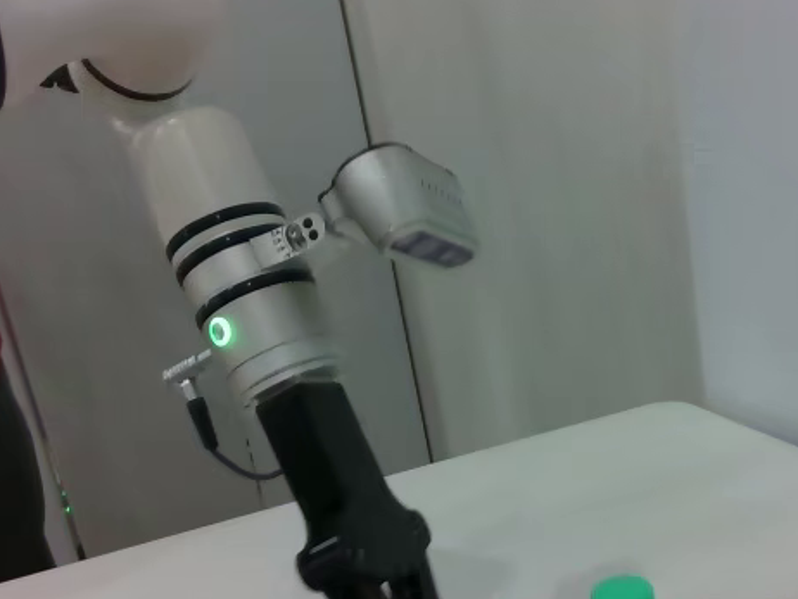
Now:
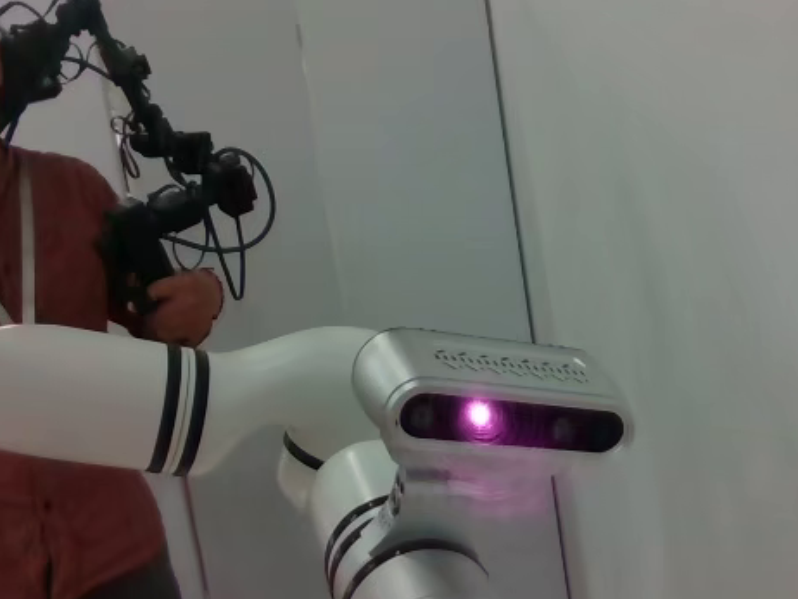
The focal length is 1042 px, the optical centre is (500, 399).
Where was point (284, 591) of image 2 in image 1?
[128, 427]
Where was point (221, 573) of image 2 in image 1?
[58, 414]
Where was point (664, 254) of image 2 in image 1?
[494, 48]
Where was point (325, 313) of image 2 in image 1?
hidden
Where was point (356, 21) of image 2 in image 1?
out of view
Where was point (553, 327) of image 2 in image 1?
[388, 138]
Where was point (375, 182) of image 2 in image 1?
out of view
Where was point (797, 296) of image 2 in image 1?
[625, 78]
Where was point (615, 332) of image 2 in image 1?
[451, 137]
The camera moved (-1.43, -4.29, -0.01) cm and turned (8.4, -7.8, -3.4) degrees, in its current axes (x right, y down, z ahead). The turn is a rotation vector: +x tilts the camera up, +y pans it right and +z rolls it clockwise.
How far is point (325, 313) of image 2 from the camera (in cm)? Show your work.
Match in image 1: hidden, so can't triangulate
Estimated depth ≈ 149.7 cm
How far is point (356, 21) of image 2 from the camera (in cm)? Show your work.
Match in image 1: out of view, so can't triangulate
Estimated depth ≈ 146.9 cm
